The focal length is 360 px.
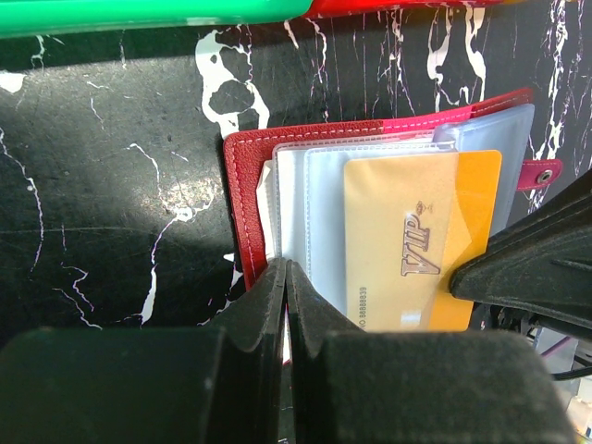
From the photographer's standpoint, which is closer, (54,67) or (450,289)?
(54,67)

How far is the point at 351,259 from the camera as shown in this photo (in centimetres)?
14.1

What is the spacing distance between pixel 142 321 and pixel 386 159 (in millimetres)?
100

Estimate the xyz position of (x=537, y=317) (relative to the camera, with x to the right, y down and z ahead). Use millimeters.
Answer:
(258, 96, 371)

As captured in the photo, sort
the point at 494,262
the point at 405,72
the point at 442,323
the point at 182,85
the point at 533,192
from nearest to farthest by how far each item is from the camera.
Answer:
1. the point at 182,85
2. the point at 494,262
3. the point at 442,323
4. the point at 405,72
5. the point at 533,192

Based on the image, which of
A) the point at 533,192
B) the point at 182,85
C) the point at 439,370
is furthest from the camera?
the point at 533,192

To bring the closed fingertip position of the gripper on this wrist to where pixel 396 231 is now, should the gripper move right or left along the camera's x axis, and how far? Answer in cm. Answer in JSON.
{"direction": "right", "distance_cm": 4.2}

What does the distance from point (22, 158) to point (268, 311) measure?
0.075m

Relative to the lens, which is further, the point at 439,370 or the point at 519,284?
the point at 519,284

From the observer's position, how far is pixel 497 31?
8.91 inches

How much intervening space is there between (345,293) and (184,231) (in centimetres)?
6.8

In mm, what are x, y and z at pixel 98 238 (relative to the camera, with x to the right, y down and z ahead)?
(-57, 4, 108)

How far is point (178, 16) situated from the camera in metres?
0.080

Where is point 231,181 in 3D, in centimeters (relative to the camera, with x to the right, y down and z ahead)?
(-2.0, -1.5, 12.9)

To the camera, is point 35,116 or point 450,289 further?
point 450,289

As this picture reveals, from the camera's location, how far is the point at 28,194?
95 mm

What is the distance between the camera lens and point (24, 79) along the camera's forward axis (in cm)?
9.0

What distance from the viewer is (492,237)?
14.3 cm

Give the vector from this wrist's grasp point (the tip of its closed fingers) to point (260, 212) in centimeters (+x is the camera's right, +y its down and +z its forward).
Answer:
(-0.9, -2.3, -1.4)

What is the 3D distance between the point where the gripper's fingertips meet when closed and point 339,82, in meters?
0.083

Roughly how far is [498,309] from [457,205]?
0.255m

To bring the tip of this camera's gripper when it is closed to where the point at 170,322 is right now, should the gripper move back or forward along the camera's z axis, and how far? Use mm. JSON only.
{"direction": "back", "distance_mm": 20}

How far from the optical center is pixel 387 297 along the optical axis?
0.149 metres

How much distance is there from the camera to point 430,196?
0.129m

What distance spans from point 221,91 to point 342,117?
2.34 inches

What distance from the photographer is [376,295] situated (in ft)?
0.486

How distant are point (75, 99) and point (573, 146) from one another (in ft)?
1.454
